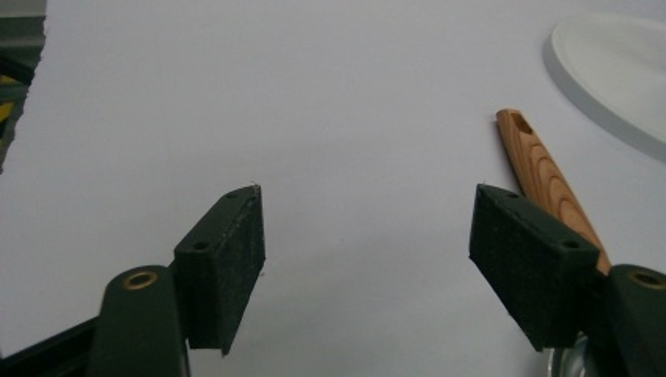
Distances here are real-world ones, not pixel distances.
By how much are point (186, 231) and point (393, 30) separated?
0.230 m

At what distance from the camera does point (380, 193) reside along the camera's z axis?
0.585 ft

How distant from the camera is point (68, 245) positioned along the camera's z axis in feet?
0.467

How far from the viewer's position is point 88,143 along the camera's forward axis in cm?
17.6

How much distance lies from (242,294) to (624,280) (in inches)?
3.10

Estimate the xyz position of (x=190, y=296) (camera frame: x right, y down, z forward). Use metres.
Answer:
(-0.029, 0.021, 0.068)

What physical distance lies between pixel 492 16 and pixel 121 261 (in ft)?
1.175

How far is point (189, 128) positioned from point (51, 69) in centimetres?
10.1

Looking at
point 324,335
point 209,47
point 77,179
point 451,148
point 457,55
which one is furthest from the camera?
point 457,55

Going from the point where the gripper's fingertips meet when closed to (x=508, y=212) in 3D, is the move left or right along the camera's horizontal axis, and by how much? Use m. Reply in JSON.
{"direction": "right", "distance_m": 0.034}

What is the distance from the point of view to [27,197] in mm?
154

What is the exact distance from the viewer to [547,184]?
171 mm

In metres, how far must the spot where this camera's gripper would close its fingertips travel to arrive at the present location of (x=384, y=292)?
0.051

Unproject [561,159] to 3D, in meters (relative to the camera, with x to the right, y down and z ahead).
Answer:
(0.142, -0.018, 0.211)

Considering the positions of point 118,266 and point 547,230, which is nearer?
point 547,230

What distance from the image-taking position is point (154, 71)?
0.709ft

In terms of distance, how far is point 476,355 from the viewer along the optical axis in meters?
0.135

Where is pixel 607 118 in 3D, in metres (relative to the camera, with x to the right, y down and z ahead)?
(0.188, -0.048, 0.232)

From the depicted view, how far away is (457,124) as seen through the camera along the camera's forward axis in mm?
219

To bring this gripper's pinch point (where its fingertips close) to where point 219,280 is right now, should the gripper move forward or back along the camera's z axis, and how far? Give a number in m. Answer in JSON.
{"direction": "back", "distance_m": 0.045}

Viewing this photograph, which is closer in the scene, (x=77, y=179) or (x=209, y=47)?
(x=77, y=179)

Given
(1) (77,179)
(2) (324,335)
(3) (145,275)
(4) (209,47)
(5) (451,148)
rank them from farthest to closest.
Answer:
(4) (209,47)
(5) (451,148)
(1) (77,179)
(2) (324,335)
(3) (145,275)

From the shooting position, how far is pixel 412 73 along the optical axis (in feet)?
0.816

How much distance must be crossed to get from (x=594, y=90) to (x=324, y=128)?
0.202m

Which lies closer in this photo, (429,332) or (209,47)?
(429,332)

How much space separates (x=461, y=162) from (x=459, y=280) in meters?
0.075

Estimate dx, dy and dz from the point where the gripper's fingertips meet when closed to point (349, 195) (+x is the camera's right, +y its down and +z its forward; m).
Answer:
(-0.001, -0.004, 0.062)
